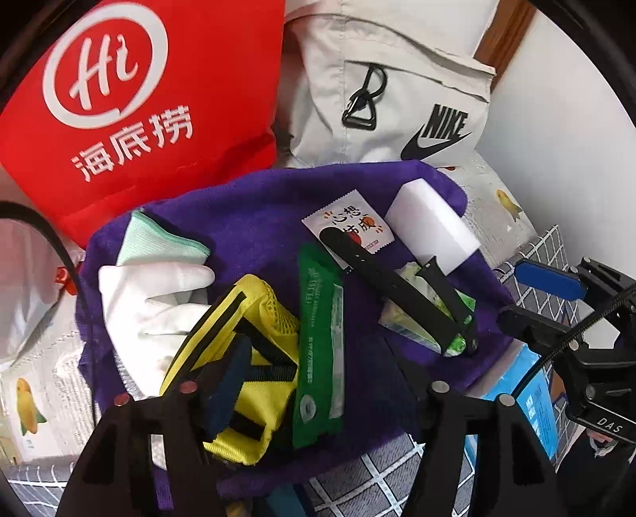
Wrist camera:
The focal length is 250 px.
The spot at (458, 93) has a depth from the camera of 18.7 cm.
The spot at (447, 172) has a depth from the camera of 29.5 cm.
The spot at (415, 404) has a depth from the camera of 6.6 cm.
